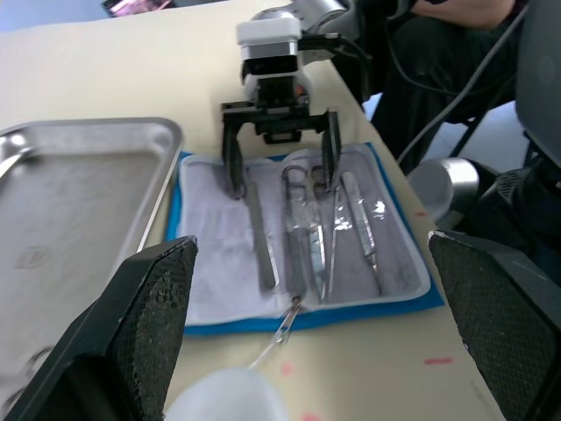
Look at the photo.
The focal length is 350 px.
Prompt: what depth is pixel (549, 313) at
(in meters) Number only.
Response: 0.059

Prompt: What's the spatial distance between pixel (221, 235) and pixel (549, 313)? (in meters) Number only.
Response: 0.213

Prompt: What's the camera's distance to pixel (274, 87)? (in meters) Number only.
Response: 0.292

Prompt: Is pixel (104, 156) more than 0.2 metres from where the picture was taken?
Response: yes

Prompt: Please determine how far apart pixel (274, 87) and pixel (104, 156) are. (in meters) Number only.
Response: 0.183

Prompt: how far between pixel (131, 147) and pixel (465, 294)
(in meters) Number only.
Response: 0.331

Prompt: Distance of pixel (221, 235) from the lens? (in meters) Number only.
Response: 0.252

